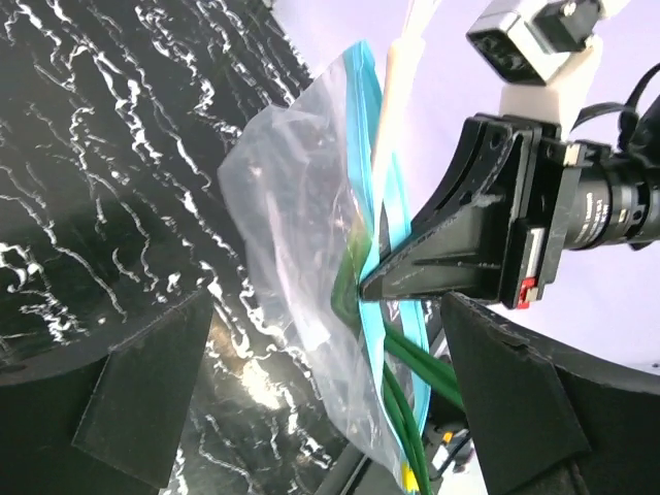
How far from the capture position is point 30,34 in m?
0.433

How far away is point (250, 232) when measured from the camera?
0.514 m

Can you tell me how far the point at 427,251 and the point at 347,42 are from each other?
668 mm

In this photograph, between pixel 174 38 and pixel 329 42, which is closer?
pixel 174 38

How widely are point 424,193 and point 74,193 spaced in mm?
610

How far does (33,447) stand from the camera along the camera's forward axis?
6.2 centimetres

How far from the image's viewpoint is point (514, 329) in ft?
0.351

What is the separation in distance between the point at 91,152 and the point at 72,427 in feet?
1.444

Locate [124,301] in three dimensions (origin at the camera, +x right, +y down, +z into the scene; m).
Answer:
(-0.205, 0.050, 0.396)

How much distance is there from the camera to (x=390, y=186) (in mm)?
217

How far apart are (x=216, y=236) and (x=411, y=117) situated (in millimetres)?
461

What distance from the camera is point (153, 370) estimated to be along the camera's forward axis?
10.1cm

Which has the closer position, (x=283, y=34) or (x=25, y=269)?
(x=25, y=269)

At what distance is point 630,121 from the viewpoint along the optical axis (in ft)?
0.785

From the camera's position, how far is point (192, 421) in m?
0.395

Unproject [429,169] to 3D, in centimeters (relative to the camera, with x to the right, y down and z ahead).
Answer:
(19.2, -16.0, 78.7)

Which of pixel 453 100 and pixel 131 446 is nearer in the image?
pixel 131 446

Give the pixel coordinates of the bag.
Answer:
(294, 227)
